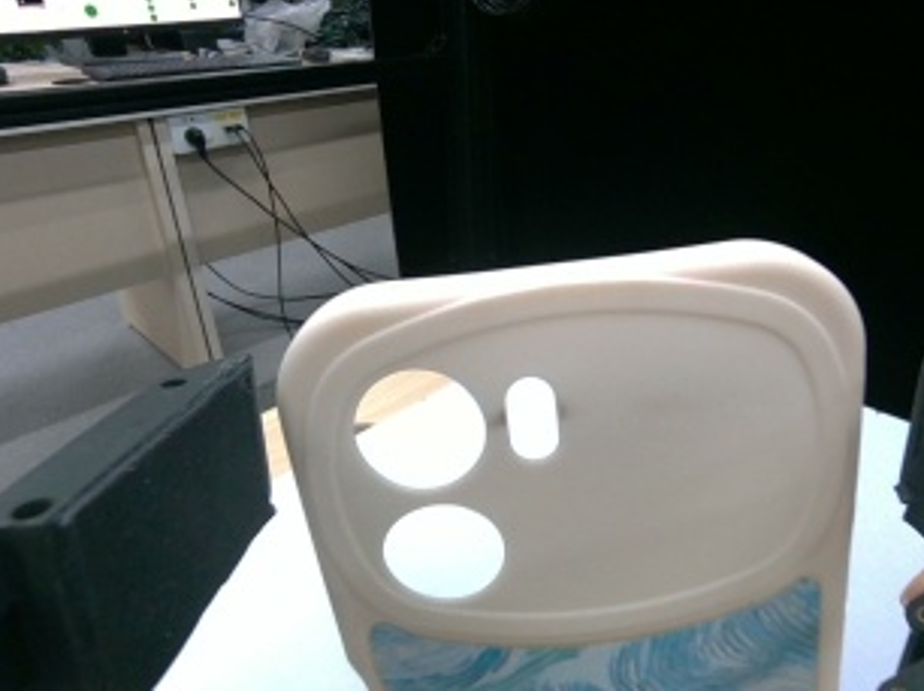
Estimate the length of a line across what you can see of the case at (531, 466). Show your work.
True size ≈ 8.0 cm
Opposite edges: (294, 466), (856, 466)
Size in the image = 856 - 294 = 562 px
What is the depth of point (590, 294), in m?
0.076
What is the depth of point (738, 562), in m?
0.100
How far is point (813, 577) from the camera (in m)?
0.102
